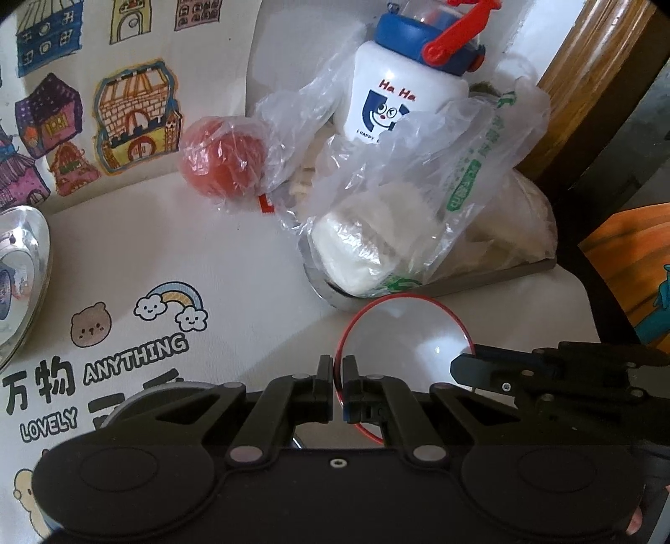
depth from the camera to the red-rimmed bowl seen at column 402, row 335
approximately 7.3 inches
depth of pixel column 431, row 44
approximately 6.7 inches
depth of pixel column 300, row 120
approximately 9.0 inches
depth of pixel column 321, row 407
approximately 3.8 inches
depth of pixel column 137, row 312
approximately 7.6 inches
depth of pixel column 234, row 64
approximately 8.0 inches
